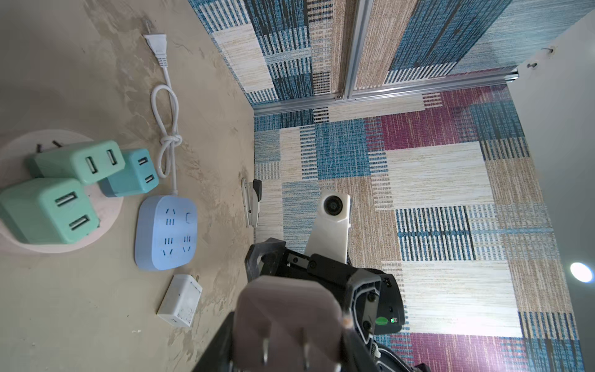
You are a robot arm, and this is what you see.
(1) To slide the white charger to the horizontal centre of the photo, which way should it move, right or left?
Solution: right
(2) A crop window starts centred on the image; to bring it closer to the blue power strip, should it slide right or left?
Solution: left
